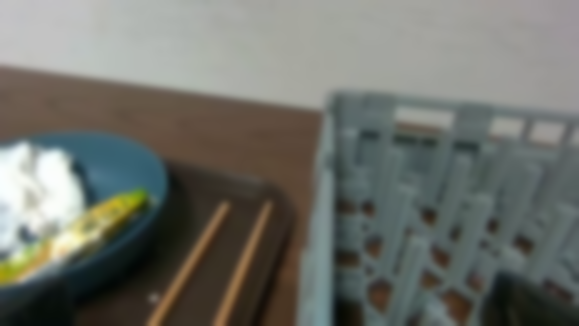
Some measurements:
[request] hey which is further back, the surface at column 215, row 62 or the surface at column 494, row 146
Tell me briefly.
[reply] I think the surface at column 215, row 62.
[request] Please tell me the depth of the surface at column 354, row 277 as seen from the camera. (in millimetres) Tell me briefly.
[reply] Looks like 319 mm.
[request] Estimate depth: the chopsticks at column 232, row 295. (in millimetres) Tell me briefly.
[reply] Roughly 301 mm.
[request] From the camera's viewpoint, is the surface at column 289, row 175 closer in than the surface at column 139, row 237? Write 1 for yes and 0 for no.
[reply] 0
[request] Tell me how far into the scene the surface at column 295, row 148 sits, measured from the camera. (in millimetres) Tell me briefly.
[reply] 509 mm.
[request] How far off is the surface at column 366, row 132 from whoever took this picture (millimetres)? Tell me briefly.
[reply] Looks like 437 mm.
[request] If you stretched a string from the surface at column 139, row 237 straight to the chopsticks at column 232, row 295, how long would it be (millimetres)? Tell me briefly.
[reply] Looks like 79 mm.
